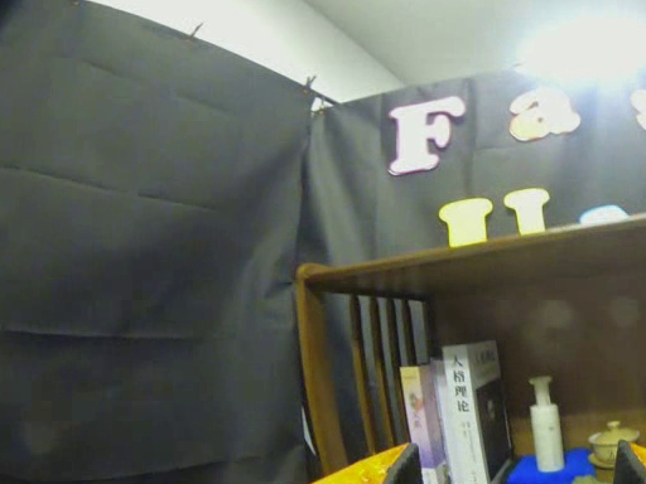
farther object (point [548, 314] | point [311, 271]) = Point [548, 314].
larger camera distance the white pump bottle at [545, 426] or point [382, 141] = Point [382, 141].
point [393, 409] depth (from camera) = 56.5 centimeters.
